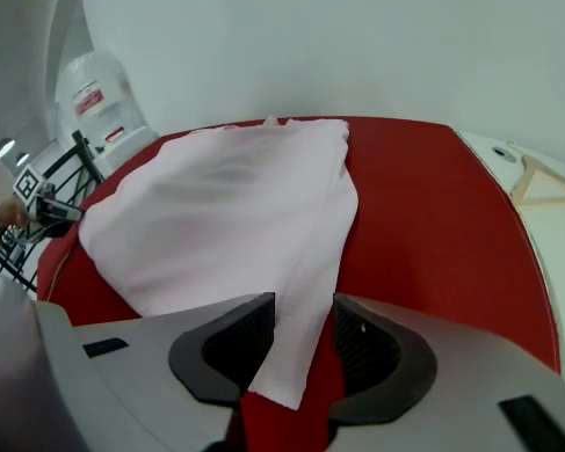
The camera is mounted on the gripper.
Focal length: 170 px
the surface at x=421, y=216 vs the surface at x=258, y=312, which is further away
the surface at x=421, y=216
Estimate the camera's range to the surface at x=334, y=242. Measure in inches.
6.1 inches
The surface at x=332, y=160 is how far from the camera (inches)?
8.9 inches
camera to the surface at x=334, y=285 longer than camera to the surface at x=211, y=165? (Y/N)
N
